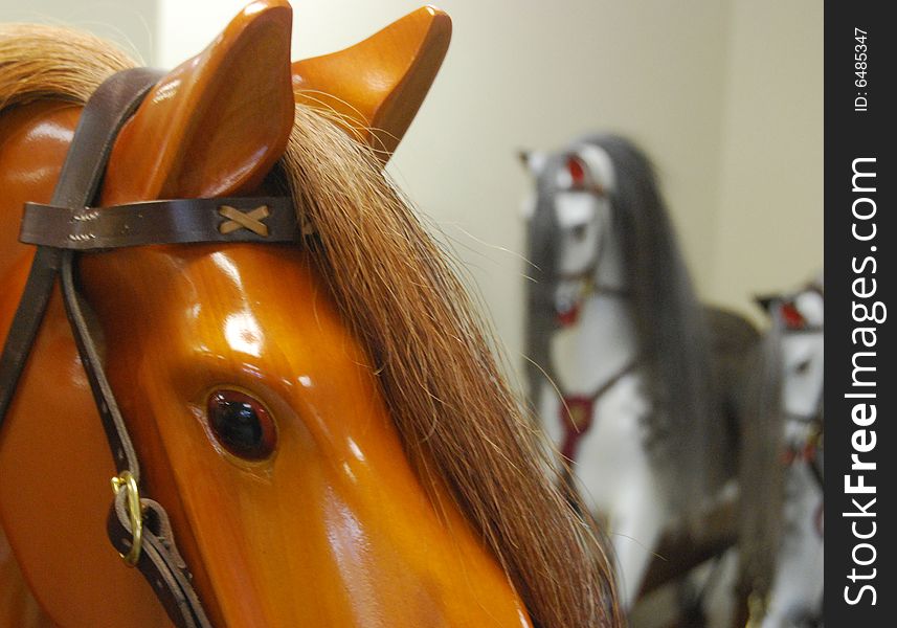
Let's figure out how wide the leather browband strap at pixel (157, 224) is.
14 mm.
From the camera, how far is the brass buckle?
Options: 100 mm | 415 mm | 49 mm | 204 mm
415 mm
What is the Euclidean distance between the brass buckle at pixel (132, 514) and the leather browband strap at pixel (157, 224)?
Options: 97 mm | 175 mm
97 mm
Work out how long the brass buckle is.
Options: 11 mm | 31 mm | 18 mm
31 mm
